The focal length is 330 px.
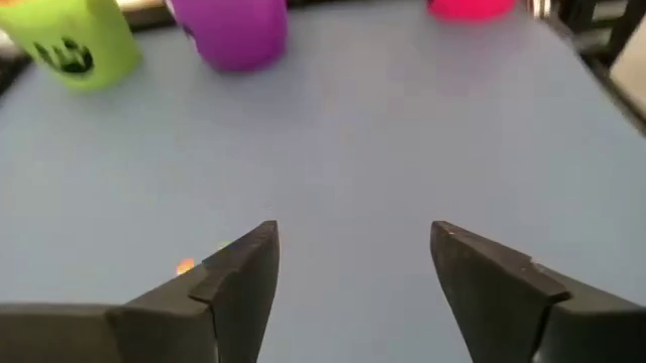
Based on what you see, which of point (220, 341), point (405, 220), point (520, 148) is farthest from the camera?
point (520, 148)

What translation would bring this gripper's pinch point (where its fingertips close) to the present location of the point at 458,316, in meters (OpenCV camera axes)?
(0.026, 0.017, -0.020)

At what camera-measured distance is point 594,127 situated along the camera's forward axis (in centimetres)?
27.5

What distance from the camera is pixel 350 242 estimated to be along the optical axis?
0.239m

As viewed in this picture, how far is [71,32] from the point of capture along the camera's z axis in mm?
375

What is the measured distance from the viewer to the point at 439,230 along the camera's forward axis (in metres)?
0.100

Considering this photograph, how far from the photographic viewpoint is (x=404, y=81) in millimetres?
348

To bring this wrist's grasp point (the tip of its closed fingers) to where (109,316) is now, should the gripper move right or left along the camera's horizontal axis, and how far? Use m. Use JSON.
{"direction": "left", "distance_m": 0.034}

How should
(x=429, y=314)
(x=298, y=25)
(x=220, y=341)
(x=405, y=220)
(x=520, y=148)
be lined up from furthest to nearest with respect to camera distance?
(x=298, y=25), (x=520, y=148), (x=405, y=220), (x=429, y=314), (x=220, y=341)

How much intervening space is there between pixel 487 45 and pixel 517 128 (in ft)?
0.449

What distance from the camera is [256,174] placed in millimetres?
293

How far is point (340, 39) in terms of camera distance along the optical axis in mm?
418

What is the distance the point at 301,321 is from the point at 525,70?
0.326 meters

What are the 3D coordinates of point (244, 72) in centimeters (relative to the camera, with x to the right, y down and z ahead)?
(-9.9, -13.9, 40.2)

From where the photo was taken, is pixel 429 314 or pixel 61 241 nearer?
pixel 429 314

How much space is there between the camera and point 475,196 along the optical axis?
0.817ft

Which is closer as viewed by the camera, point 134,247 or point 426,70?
point 134,247

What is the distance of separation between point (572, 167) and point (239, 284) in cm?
28.1

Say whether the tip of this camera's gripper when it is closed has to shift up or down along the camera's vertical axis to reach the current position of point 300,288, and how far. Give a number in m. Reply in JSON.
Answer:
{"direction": "down", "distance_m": 0.052}

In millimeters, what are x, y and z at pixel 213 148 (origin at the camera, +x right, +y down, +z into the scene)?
(-110, -36, 322)

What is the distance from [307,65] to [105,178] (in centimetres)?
25.0

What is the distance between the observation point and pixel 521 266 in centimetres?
7.1

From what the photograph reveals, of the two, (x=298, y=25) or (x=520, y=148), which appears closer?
(x=520, y=148)

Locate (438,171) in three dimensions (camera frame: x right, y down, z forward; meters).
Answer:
(0.093, -0.011, 0.268)

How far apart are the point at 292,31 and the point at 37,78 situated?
0.376 meters

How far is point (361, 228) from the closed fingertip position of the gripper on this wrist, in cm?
13.7

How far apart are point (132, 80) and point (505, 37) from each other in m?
0.467
